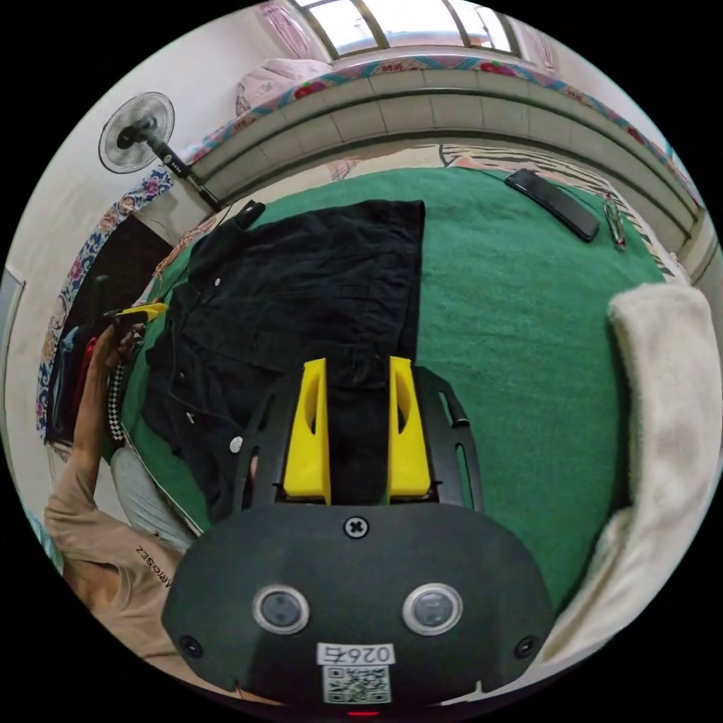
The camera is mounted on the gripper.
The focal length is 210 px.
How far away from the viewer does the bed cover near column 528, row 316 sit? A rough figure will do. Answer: 8 inches
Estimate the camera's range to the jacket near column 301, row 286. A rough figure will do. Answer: 11 inches
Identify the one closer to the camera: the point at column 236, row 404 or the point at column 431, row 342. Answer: the point at column 431, row 342
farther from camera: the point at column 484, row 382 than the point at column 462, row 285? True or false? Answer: false
